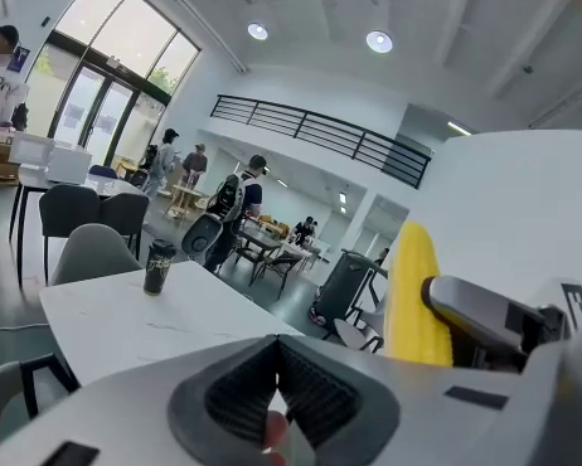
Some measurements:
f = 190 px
The spot at pixel 250,140 is at a depth of 447 centimetres.
In this image, the depth of the spot at pixel 241,106 is roughly 472 centimetres.
Measured from the camera, the spot at pixel 354,119 is 399 centimetres away.
The estimated depth of the spot at pixel 155,119 from the camera is 392 centimetres.
From the spot at pixel 160,228 to the spot at pixel 140,129 it is 315 centimetres.
